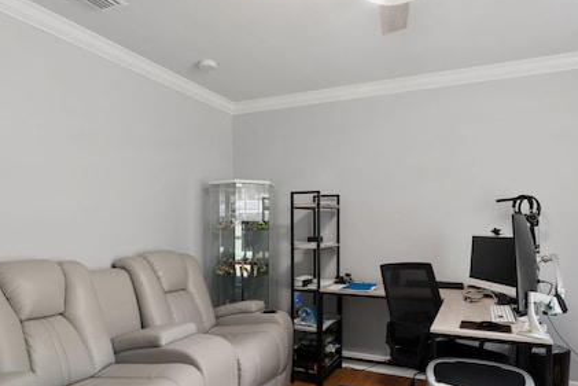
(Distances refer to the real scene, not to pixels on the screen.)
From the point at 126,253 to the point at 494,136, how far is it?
305 centimetres

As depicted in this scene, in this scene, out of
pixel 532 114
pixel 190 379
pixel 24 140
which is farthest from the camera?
pixel 532 114

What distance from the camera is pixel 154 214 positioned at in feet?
11.1

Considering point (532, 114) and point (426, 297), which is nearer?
point (426, 297)

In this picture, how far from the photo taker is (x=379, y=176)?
3690 mm

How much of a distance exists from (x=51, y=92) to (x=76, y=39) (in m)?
0.41

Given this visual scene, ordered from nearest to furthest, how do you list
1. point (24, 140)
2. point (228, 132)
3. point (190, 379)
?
1. point (190, 379)
2. point (24, 140)
3. point (228, 132)

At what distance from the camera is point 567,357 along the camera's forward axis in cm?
274

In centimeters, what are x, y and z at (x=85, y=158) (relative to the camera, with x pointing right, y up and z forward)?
(-137, 22, 284)

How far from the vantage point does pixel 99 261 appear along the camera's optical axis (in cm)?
287

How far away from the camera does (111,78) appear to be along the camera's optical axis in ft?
10.1

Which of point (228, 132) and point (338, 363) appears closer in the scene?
point (338, 363)

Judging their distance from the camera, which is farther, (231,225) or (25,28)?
(231,225)

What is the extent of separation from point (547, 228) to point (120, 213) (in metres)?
3.24

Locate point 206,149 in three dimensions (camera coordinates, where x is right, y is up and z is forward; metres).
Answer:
(-0.79, 0.41, 4.02)

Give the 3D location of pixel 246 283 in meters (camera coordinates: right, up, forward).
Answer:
(-0.39, -0.84, 3.67)

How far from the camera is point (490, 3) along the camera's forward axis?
239 cm

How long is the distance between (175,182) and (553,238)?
311 centimetres

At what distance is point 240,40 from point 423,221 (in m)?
2.05

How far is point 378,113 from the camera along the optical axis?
3745 mm

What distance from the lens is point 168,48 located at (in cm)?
309

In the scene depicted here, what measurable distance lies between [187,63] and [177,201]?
1.13 m

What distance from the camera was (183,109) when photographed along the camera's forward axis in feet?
12.3
